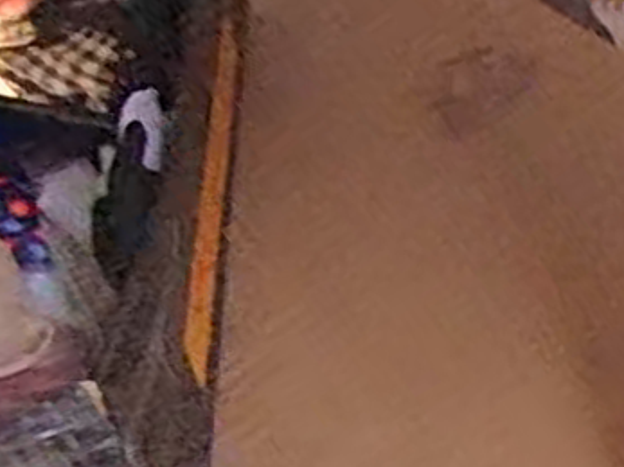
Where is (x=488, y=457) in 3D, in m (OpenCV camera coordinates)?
(0.065, 0.083, 0.442)

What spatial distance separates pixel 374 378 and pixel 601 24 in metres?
0.237

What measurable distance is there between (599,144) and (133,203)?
231mm

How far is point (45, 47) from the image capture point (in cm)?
47.4

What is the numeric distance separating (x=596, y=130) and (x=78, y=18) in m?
0.230

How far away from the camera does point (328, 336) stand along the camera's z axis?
1.600ft

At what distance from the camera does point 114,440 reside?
365mm

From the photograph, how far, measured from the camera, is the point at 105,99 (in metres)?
0.464

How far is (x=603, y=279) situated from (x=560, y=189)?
5.9cm

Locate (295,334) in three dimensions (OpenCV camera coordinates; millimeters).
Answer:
(-6, 41, 488)

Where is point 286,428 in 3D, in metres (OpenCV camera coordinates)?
(-0.009, 0.073, 0.457)

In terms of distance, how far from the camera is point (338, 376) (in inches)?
18.66

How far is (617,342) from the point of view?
0.465 m

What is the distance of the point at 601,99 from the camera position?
0.563m

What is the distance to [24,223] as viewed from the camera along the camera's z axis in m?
0.435

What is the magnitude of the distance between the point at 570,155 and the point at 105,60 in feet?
0.678

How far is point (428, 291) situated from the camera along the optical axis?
1.645ft
